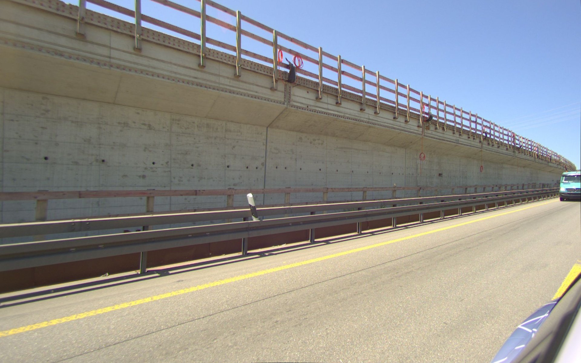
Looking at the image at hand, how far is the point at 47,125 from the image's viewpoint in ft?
22.5

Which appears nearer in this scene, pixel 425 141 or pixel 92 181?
pixel 92 181

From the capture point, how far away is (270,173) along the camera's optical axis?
1098 centimetres

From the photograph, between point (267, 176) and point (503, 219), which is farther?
point (503, 219)

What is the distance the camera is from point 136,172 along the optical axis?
8.05 meters

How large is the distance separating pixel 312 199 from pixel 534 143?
35154mm

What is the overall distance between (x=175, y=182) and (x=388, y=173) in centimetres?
1137

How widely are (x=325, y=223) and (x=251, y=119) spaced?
4638 millimetres

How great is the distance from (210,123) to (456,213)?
42.4ft

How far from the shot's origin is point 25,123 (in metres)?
6.61

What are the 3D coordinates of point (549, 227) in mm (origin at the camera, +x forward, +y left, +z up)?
(9749, -8531, -1552)

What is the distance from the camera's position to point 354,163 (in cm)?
1416

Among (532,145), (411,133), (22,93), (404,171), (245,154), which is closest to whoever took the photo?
(22,93)

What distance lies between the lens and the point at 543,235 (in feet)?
27.0

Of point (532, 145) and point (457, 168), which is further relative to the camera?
point (532, 145)

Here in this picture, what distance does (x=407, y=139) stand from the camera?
1637 cm

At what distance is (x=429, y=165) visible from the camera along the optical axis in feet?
63.2

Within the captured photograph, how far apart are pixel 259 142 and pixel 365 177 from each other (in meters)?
6.40

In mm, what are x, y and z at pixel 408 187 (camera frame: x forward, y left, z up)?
(14362, -5801, -428)

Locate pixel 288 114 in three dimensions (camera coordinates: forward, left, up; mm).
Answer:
(10589, -59, 2162)

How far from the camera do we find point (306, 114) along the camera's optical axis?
36.0 ft

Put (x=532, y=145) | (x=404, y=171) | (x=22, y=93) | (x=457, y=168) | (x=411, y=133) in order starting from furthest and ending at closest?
1. (x=532, y=145)
2. (x=457, y=168)
3. (x=404, y=171)
4. (x=411, y=133)
5. (x=22, y=93)

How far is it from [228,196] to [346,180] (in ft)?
22.8
